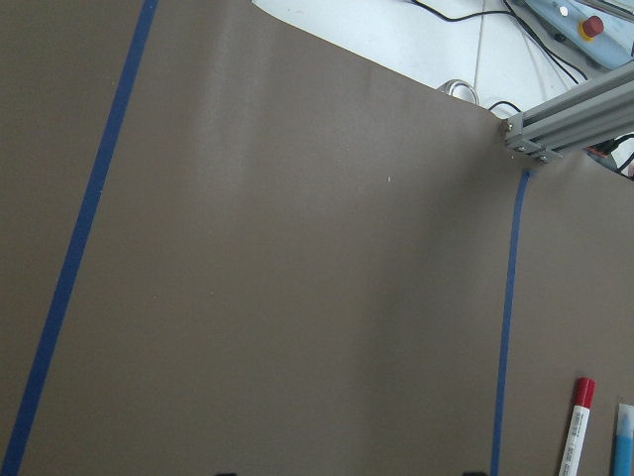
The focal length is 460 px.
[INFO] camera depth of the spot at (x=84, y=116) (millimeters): 333
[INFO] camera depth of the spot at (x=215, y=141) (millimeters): 370
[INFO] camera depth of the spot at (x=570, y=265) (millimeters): 517
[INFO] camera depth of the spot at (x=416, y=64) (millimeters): 601
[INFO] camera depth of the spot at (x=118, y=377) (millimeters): 321
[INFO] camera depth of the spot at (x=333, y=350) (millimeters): 389
